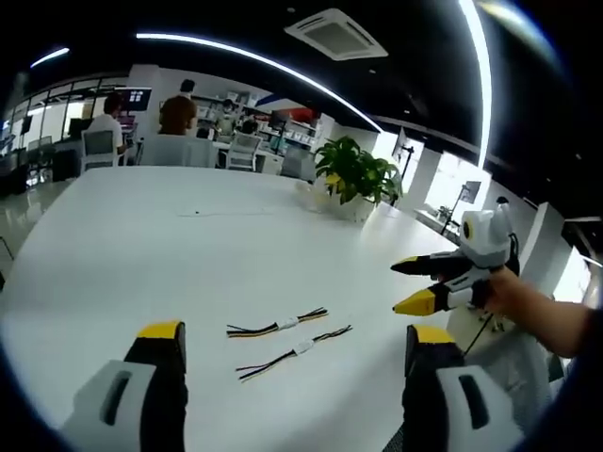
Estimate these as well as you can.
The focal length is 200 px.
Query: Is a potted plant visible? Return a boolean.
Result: True
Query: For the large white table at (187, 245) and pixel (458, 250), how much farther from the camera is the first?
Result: Roughly 112 millimetres
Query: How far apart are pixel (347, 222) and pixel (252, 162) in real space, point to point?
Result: Roughly 2563 millimetres
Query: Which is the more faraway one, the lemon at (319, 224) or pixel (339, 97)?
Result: Not visible
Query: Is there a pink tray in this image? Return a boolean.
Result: False
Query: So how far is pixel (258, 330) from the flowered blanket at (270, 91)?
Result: Not in view
